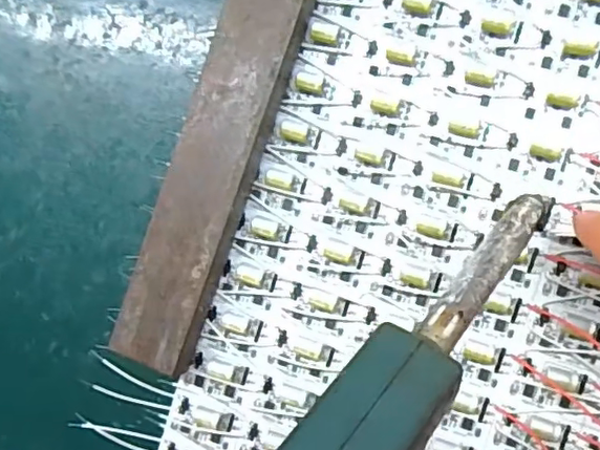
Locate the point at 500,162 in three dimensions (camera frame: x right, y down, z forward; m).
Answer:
(0.086, -0.027, 0.265)

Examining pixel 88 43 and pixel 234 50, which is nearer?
pixel 234 50

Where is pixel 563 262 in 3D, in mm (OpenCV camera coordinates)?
(111, 16, 257)

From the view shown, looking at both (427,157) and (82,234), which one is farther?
(82,234)

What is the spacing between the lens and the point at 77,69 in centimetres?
30.5

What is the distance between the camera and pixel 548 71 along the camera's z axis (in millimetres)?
263

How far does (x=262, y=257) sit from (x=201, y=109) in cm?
7.0

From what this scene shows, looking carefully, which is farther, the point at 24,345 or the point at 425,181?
the point at 24,345

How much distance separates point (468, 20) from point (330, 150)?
81 mm

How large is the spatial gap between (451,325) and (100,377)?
18.0cm

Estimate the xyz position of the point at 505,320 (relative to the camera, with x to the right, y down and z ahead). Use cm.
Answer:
(8.8, 4.1, 26.1)

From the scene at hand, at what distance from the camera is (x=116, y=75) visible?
0.303 metres

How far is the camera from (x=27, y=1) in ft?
1.019

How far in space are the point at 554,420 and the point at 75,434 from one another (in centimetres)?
21.7

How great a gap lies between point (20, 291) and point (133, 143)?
0.299 feet

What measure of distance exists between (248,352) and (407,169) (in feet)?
0.359

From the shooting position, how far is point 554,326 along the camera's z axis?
25.7 cm

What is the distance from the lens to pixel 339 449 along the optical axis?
14.6 cm

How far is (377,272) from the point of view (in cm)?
27.3

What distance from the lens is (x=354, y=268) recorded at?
275mm

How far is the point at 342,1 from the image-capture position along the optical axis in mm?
282
